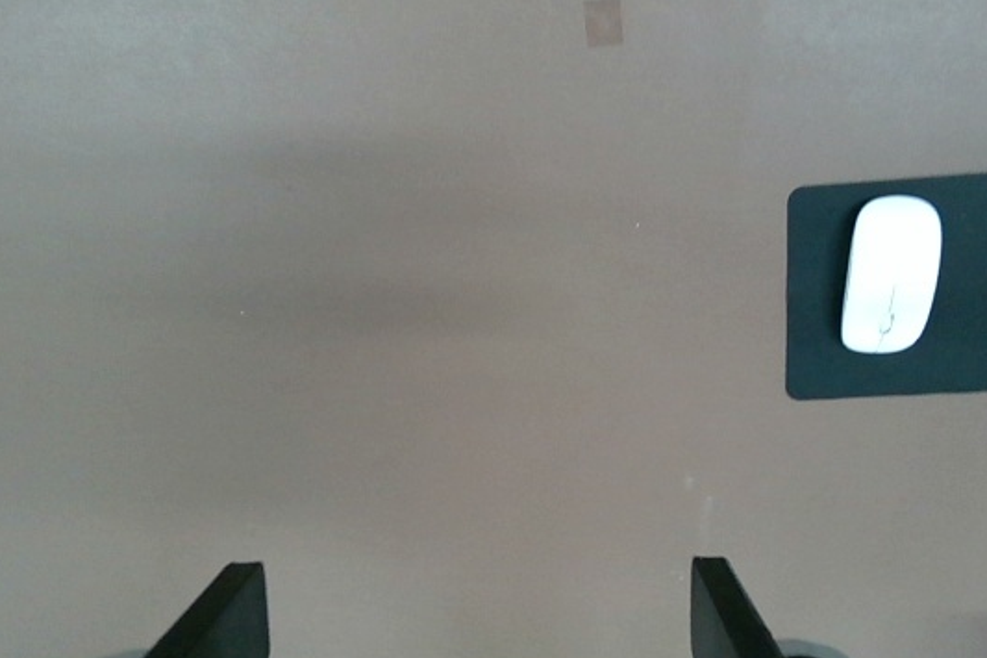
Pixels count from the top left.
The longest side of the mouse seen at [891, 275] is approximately 113 millimetres.
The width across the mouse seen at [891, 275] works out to 62 millimetres.
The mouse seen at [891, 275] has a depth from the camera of 486 millimetres.
